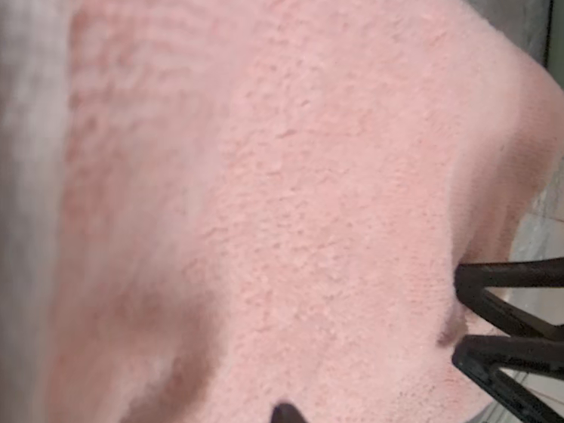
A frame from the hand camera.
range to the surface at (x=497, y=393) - 25.5 centimetres
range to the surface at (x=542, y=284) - 27.8 centimetres
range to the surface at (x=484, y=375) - 25.2 centimetres
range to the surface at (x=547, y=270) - 27.7 centimetres
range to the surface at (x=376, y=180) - 16.6 centimetres
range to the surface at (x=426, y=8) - 17.8 centimetres
